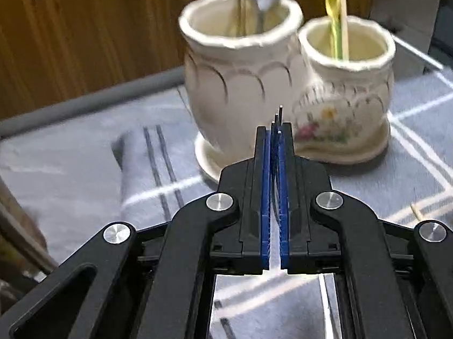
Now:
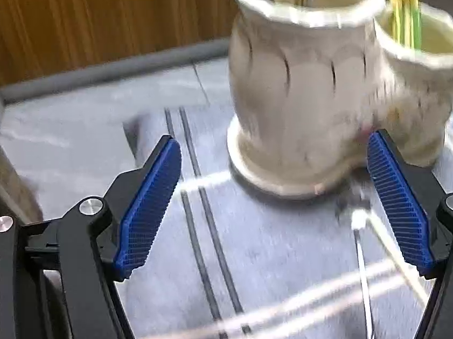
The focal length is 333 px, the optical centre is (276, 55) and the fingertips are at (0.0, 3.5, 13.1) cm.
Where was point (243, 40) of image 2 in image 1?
[190, 64]
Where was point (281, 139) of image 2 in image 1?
[232, 145]
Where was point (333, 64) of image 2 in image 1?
[260, 78]
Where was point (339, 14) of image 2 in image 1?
[262, 36]
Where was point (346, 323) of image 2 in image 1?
[304, 297]
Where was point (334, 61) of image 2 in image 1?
[260, 75]
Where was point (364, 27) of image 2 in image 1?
[287, 44]
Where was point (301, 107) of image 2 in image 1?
[239, 116]
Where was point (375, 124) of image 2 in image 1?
[311, 124]
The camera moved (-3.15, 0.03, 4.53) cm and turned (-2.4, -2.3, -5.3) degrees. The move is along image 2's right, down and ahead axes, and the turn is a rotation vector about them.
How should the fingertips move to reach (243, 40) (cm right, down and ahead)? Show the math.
In image 1: (190, 64)
Lens distortion: small
Without the rotation = (190, 64) rotated by (2.4, 2.3, 5.3) degrees = (204, 43)
Disparity in x = 204 - 243 = -39 px
Pixels from centre = 204 - 276 = -72 px
Depth = (focal length · move right - pixels from centre · move ahead) / disparity = (333 · (-3.15) - (-72) · 4.53) / (-39) = (-1048.95 - (-326.16)) / (-39) = -722.79 / (-39) = 18.5 cm
Right of the camera = (x - centre x) · depth / focal length = (243 - 276) · 18.5 / 333 = -1.8 cm
Down from the camera = (y - centre y) · depth / focal length = (40 - 55) · 18.5 / 333 = -0.8 cm
From the fingertips = (right, down, depth) - fingertips = (-1.8, -0.8, 18.5) - (0.0, 3.5, 13.1) = (-1.8, -4.3, 5.4) cm
If I closed now, would that point be between the fingertips? no
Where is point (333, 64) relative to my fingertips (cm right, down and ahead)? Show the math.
In image 1: (260, 78)
Lens distortion: small
Without the rotation = (260, 78) rotated by (2.4, 2.3, 5.3) degrees = (272, 63)
Disparity in x = 272 - 333 = -61 px
Pixels from centre = 272 - 276 = -4 px
Depth = (focal length · move right - pixels from centre · move ahead) / disparity = (333 · (-3.15) - (-4) · 4.53) / (-61) = (-1048.95 - (-18.12)) / (-61) = -1030.83 / (-61) = 16.9 cm
Right of the camera = (x - centre x) · depth / focal length = (333 - 276) · 16.9 / 333 = 2.9 cm
Down from the camera = (y - centre y) · depth / focal length = (64 - 55) · 16.9 / 333 = 0.5 cm
From the fingertips = (right, down, depth) - fingertips = (2.9, 0.5, 16.9) - (0.0, 3.5, 13.1) = (2.9, -3.0, 3.8) cm
If I closed now, would that point be between the fingertips? no
